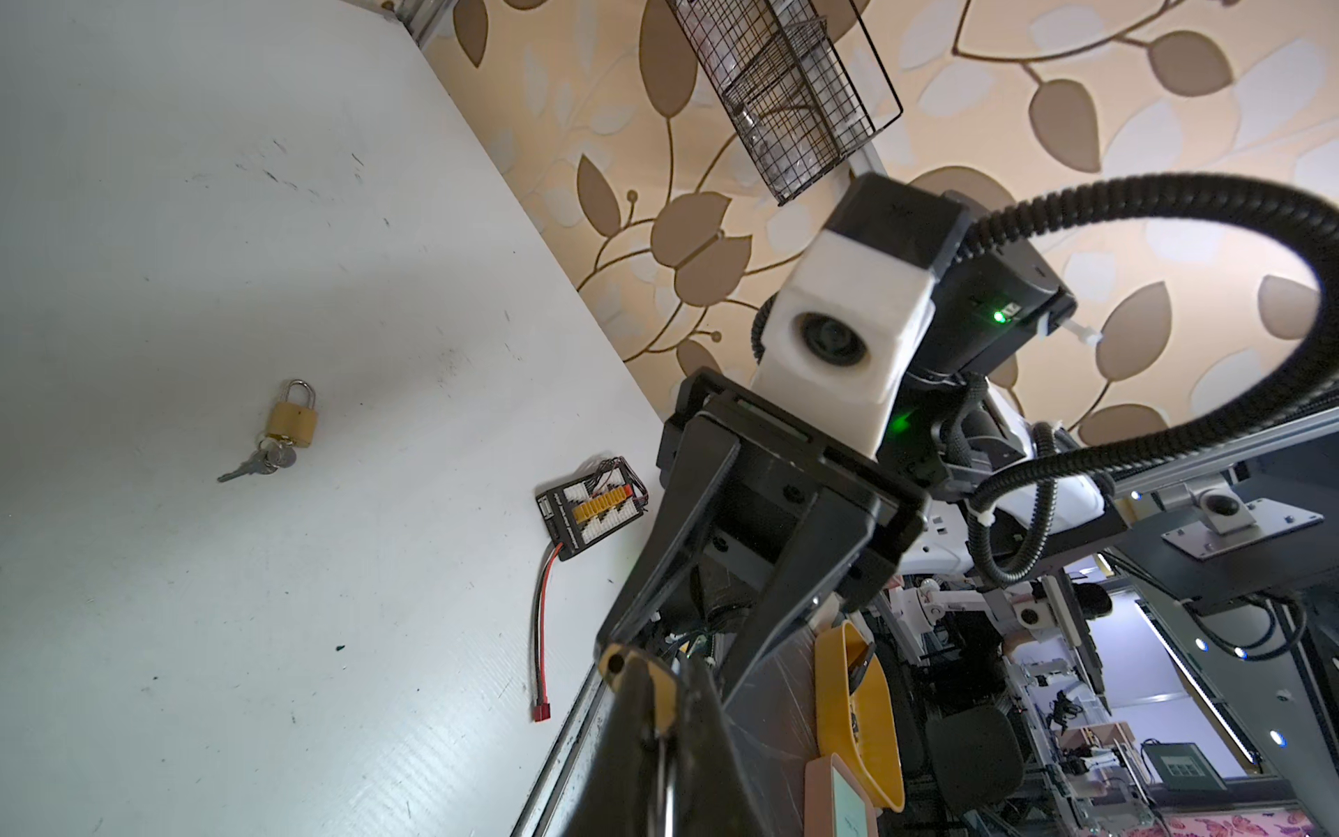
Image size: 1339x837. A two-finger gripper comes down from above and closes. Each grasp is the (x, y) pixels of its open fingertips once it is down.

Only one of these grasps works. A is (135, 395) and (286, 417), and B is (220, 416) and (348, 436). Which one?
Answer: B

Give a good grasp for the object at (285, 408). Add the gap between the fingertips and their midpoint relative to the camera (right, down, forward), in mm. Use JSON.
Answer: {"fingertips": [[225, 406], [341, 459]], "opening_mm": 71, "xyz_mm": [-261, 11, 318]}

